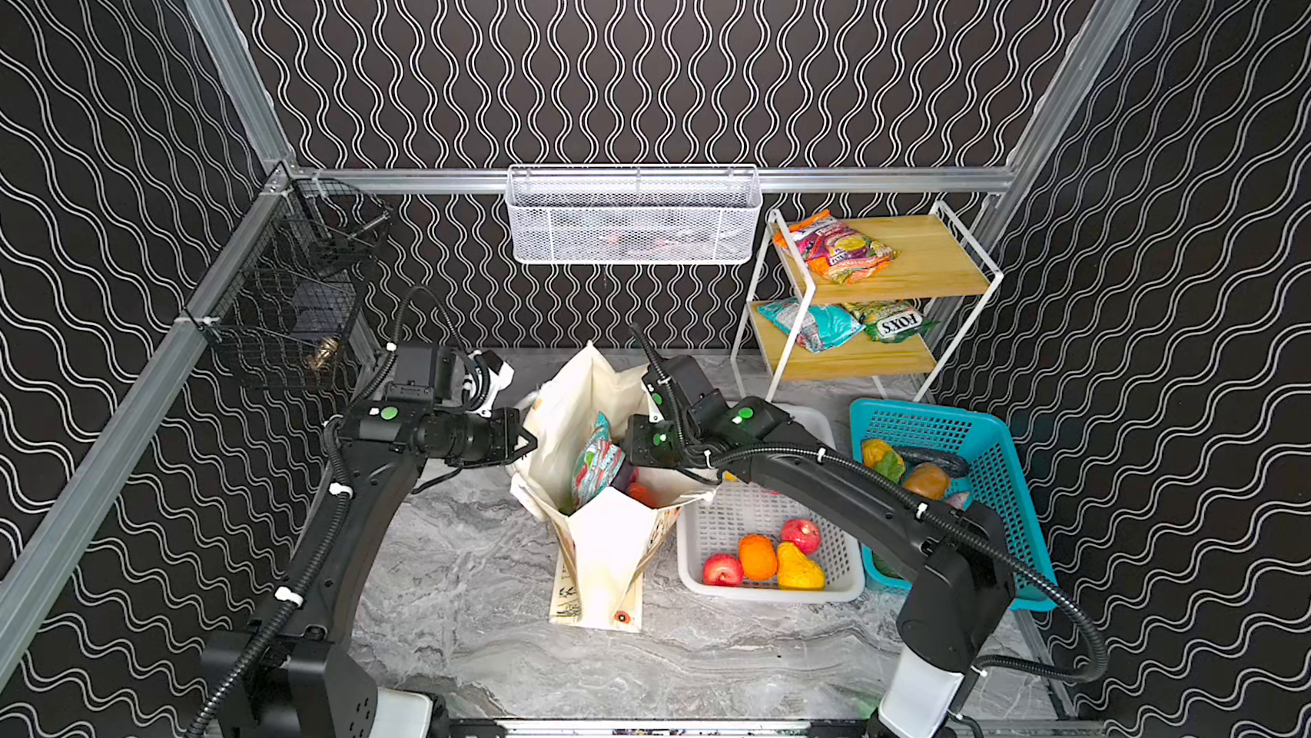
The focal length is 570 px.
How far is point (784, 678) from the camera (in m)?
0.828
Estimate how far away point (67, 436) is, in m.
0.569
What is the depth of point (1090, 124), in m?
0.819
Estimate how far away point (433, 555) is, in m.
0.944
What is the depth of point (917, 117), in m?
0.889
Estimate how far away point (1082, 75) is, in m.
0.809
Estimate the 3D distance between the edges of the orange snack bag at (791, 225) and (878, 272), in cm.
14.9
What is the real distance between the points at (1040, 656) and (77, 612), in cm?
126.1
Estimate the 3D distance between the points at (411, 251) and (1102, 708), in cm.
130.6
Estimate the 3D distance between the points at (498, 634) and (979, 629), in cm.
63.2
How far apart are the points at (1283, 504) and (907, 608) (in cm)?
41.3
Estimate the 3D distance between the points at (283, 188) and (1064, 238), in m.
1.192
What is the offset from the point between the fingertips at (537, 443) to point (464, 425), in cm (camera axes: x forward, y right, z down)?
-12.2, -6.8, -2.8
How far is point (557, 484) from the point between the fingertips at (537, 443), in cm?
15.0
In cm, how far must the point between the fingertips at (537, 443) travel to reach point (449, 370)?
18.3
